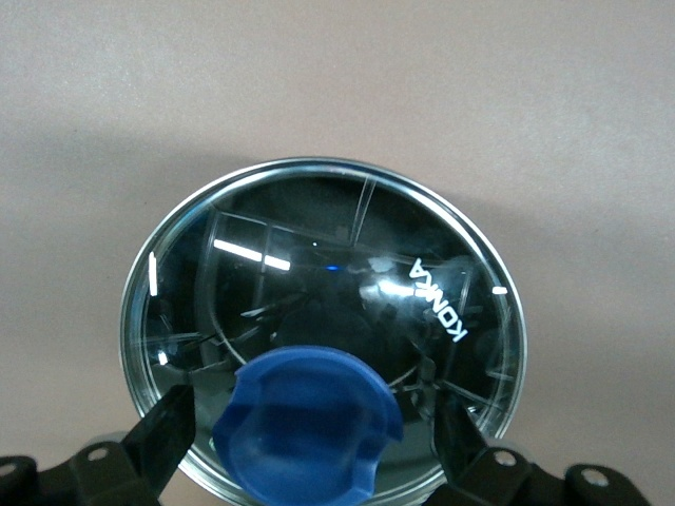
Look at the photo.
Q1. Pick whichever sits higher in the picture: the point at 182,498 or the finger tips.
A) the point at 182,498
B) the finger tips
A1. B)

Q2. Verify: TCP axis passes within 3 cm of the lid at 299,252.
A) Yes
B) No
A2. B)

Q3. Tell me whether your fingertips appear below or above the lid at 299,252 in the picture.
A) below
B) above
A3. A)

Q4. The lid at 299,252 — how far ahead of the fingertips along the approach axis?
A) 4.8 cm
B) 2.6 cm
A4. A)

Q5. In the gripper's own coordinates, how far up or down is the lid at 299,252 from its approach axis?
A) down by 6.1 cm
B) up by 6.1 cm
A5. B)

